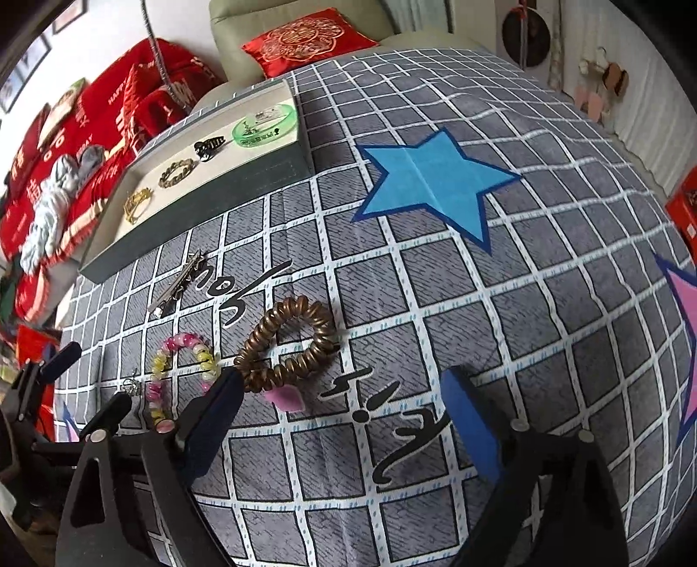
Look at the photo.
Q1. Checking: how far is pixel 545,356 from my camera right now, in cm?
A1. The camera is 10.5 centimetres from pixel 545,356.

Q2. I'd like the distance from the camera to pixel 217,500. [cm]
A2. I'd estimate 10.8 centimetres.

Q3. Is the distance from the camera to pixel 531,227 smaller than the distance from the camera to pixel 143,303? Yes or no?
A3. yes

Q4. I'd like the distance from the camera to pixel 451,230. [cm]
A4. Close to 14.9 centimetres.

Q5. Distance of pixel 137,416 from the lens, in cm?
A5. I'd say 14.2 centimetres.

